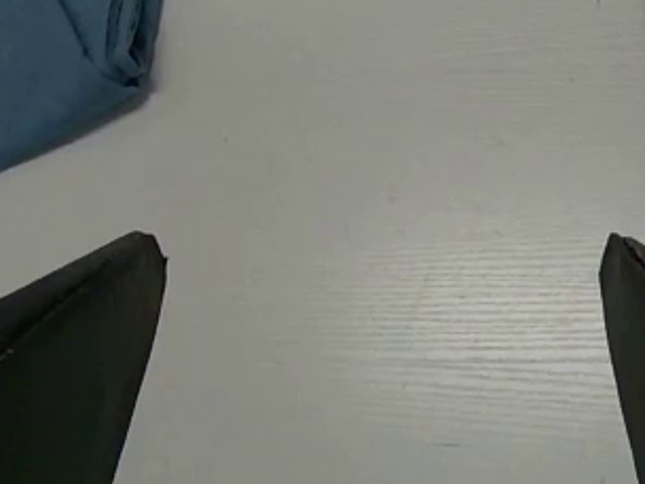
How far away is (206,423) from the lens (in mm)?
509

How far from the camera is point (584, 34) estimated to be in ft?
1.615

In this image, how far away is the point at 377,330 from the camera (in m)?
0.486

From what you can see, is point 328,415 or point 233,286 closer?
point 328,415

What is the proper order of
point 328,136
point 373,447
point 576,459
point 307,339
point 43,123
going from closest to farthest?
point 576,459
point 373,447
point 307,339
point 328,136
point 43,123

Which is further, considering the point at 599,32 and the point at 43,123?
the point at 43,123

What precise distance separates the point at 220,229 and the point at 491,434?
0.215 m

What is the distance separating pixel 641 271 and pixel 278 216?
41.5cm

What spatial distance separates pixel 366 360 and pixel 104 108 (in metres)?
0.273

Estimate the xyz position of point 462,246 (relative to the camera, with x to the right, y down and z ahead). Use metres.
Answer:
(0.082, 0.002, 0.481)

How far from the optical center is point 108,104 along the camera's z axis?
0.602 metres

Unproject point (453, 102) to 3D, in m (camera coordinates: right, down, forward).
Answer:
(0.082, -0.088, 0.510)

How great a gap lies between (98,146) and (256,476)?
0.261m

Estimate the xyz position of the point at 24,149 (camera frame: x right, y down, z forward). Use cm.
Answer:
(-21.6, -6.9, 62.5)

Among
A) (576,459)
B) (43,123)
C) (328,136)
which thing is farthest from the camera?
(43,123)

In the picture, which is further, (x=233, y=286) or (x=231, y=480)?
(x=233, y=286)

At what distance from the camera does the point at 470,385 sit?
17.98 inches

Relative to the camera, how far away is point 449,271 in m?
0.480

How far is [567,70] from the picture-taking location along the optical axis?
1.604ft

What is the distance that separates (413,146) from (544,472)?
205mm

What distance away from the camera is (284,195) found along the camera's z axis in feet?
1.755

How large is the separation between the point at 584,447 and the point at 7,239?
0.413 meters

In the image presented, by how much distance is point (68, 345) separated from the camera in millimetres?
116
